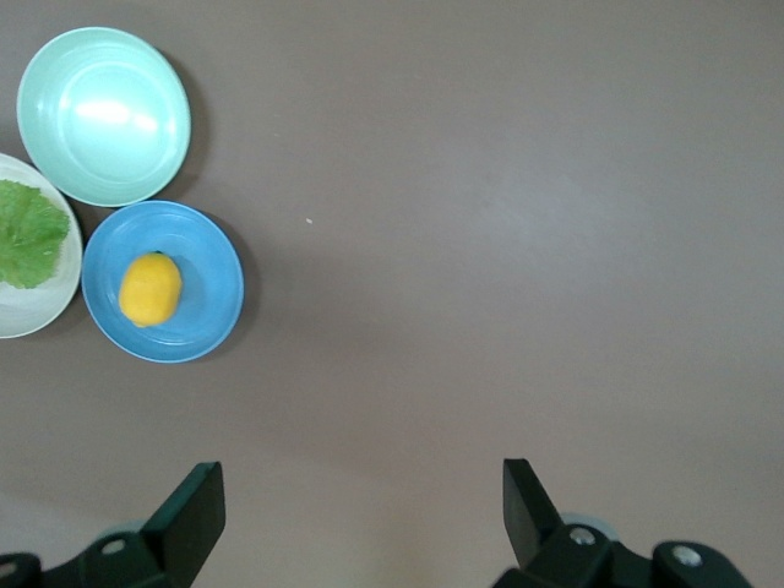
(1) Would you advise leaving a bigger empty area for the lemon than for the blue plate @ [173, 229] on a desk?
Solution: no
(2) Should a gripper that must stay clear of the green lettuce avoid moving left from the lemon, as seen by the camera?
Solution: yes
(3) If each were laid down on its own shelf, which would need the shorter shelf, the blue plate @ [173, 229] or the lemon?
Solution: the lemon
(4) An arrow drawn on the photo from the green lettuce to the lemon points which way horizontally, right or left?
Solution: right
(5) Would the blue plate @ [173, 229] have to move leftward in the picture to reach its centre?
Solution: no
